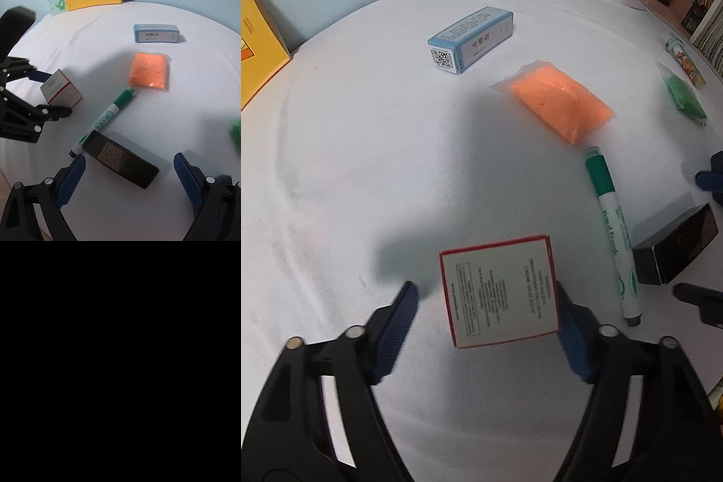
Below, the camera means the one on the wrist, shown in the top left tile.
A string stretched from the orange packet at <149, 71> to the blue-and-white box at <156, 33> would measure 92mm.
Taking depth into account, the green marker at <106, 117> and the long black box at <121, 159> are 55mm apart.
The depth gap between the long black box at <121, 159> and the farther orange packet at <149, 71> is 37mm.
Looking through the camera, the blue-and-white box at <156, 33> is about 167mm away.
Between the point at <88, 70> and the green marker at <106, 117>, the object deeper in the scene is the point at <88, 70>.
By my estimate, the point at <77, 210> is 118mm from the camera.
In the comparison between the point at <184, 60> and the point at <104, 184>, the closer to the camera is the point at <104, 184>.
